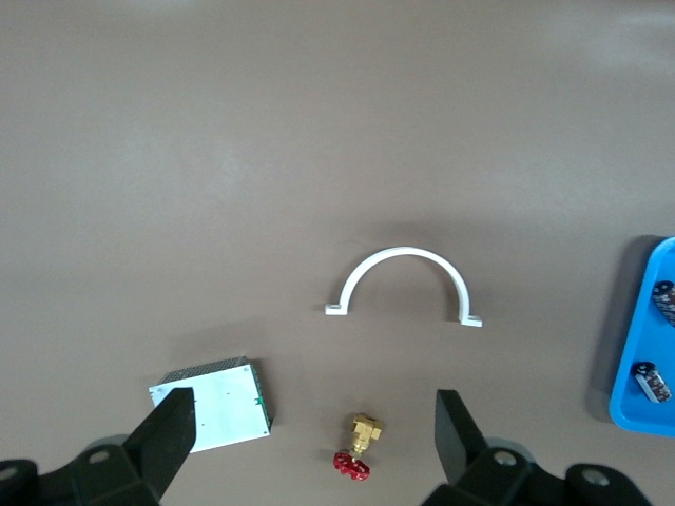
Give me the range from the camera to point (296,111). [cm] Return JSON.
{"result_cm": 49.6}
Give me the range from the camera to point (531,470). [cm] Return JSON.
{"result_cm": 10.1}
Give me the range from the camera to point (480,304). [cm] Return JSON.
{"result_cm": 53.8}
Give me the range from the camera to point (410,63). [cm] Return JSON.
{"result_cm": 49.2}
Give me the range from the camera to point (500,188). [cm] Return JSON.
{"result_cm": 51.7}
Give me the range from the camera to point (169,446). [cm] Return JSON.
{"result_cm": 12.8}
